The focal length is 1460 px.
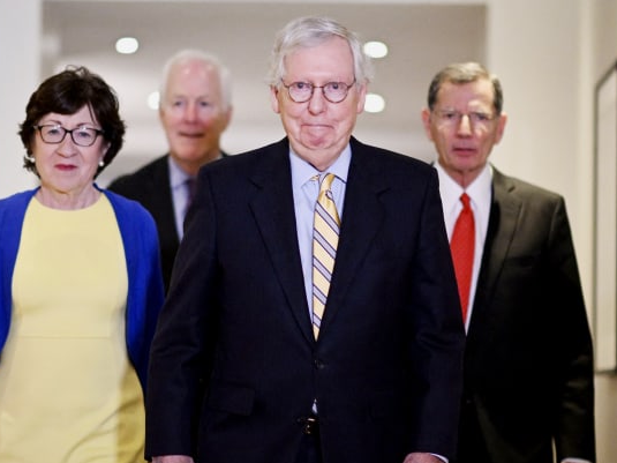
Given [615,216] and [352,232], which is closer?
[352,232]

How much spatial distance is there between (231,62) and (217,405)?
674 centimetres

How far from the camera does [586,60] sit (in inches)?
266

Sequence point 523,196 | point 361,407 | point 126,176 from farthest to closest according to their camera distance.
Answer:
point 126,176 → point 523,196 → point 361,407

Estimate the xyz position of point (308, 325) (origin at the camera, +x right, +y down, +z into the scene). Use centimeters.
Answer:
(0, 20, 310)

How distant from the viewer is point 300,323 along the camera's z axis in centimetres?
310

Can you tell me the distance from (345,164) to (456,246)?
1.22 metres

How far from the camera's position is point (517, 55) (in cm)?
699

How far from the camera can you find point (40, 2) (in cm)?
709

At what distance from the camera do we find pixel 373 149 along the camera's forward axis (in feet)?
10.9

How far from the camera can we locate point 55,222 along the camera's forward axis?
3739 millimetres

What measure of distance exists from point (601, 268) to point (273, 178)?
321 cm

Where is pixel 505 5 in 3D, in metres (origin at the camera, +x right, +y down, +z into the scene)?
(0.95, -1.09, 7.05)

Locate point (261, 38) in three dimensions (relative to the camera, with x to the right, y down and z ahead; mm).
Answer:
(-280, -1139, 8649)

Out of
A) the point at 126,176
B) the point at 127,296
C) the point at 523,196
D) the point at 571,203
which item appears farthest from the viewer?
the point at 571,203

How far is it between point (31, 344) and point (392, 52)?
565 centimetres

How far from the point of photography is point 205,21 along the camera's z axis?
7.76 meters

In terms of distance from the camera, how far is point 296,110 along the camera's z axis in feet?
10.6

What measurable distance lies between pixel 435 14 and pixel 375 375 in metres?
4.45

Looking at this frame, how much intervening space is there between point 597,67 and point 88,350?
11.6ft

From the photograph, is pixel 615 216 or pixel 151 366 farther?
pixel 615 216

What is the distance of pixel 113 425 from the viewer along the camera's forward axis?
3617mm
